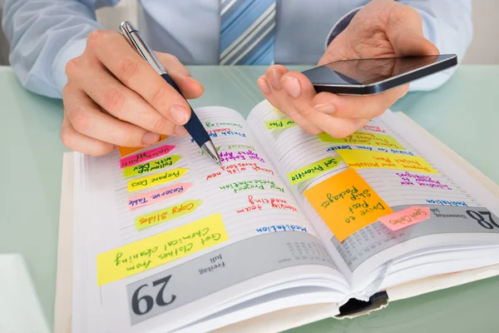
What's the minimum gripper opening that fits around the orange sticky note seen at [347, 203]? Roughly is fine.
I'd say 5 cm.
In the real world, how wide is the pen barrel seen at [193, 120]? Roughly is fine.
Something like 1 cm.
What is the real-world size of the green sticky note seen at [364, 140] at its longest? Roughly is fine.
around 7 cm
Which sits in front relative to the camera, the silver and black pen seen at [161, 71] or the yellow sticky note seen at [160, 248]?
The yellow sticky note is in front.
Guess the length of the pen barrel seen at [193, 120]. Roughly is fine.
It measures roughly 6 cm.
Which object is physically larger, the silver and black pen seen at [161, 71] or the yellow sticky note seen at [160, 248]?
The silver and black pen is physically larger.
